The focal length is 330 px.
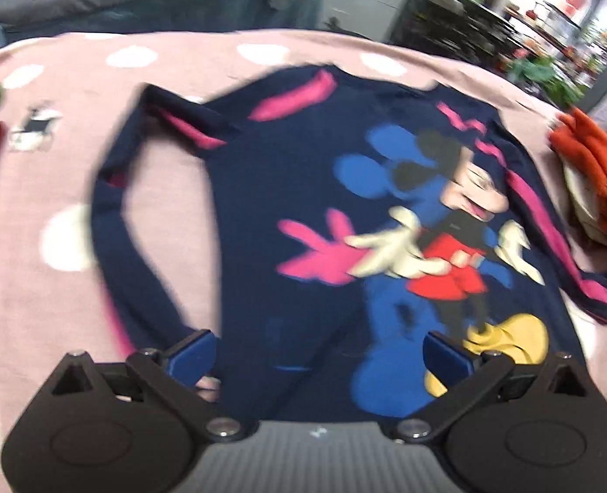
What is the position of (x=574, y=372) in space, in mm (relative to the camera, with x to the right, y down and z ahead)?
(82, 38, 67)

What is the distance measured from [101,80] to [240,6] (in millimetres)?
581

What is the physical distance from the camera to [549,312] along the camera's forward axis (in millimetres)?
253

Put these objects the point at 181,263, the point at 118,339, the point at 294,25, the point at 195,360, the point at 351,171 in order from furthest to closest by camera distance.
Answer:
the point at 294,25 > the point at 351,171 > the point at 181,263 > the point at 118,339 > the point at 195,360

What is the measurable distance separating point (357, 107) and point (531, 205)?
0.244m

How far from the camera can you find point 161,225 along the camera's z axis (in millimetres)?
242

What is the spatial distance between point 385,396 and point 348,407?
2.8 cm

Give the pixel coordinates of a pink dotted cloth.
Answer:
(31, 254)

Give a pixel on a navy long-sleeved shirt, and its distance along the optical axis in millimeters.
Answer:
(297, 219), 268 millimeters

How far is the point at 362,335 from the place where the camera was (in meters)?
0.221

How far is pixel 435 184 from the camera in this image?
0.324m

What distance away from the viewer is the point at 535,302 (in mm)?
259

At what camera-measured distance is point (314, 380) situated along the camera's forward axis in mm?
193

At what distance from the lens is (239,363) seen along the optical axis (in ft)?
0.623

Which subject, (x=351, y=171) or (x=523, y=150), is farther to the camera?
(x=523, y=150)

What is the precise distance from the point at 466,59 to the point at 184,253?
46.60 inches

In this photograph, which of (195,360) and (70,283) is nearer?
(195,360)

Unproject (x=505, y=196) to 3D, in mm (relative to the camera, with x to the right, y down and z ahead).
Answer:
(241, -62, 332)

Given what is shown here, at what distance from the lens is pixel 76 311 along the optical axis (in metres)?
0.186
